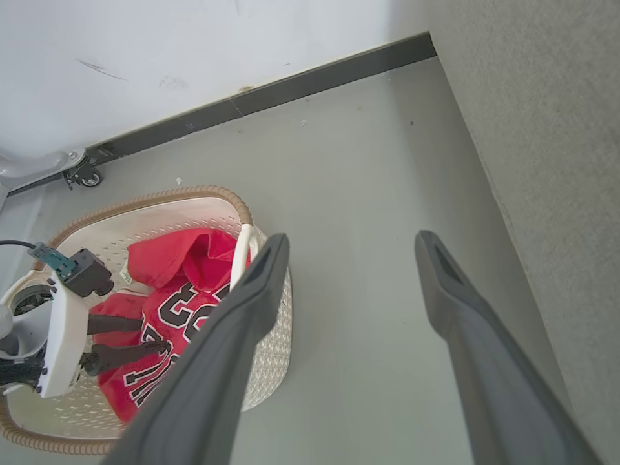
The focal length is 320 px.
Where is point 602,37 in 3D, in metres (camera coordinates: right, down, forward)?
(0.118, -0.080, 0.120)

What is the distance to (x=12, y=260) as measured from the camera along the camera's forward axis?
63.9 centimetres

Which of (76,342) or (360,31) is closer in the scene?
(76,342)

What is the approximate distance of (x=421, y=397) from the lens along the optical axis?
31.2 cm

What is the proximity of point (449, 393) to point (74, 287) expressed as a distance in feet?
1.230

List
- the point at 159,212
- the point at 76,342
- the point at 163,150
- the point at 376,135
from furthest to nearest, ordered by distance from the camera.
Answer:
the point at 163,150, the point at 376,135, the point at 159,212, the point at 76,342

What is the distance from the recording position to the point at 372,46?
0.495 m

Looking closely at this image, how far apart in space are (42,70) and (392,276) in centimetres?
61.1

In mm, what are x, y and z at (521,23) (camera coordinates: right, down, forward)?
(119, -118, 173)

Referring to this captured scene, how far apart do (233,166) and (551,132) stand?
0.496m

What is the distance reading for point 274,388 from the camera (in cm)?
33.7

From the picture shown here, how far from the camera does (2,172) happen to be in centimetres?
63.2

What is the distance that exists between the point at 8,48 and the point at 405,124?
0.597 meters

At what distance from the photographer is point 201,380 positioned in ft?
0.209

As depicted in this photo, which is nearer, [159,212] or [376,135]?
[159,212]

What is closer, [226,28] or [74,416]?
[74,416]

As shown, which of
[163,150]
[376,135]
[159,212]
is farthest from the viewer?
[163,150]

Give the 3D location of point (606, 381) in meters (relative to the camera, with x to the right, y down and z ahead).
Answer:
(0.148, 0.074, 0.137)

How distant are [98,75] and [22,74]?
0.116m

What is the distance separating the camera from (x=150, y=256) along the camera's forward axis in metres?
0.386

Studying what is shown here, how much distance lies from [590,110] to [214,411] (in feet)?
0.596

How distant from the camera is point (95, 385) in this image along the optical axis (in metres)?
0.392

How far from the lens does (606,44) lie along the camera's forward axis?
0.119 metres
